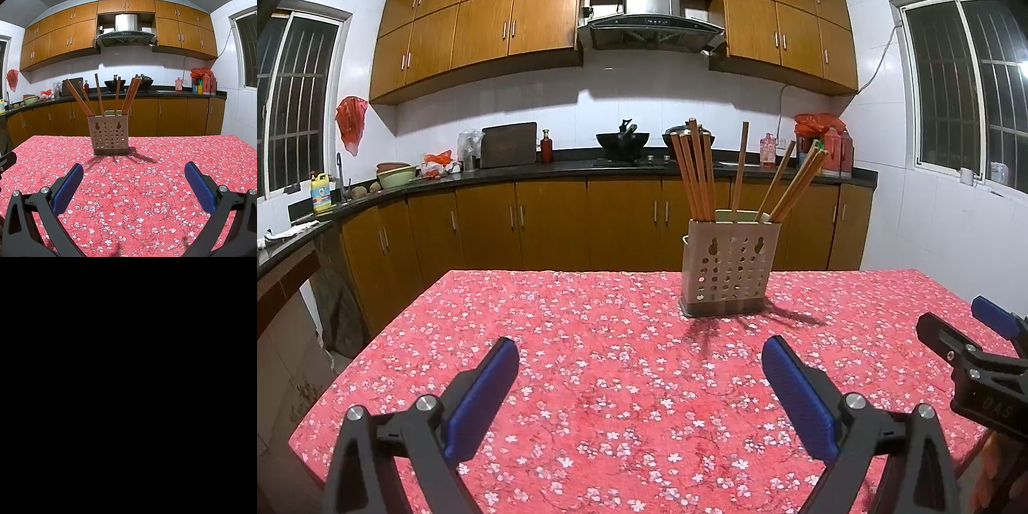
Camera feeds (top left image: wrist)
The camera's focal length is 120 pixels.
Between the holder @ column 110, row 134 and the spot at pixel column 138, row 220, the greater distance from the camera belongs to the holder @ column 110, row 134.
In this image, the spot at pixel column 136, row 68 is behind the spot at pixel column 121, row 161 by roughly 1489 mm.
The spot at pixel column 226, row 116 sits 1504 mm from the camera.
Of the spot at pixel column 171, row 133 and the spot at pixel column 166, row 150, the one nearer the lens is the spot at pixel column 166, row 150.
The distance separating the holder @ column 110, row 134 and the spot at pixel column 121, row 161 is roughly 95 mm.
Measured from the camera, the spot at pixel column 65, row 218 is 176 mm away.
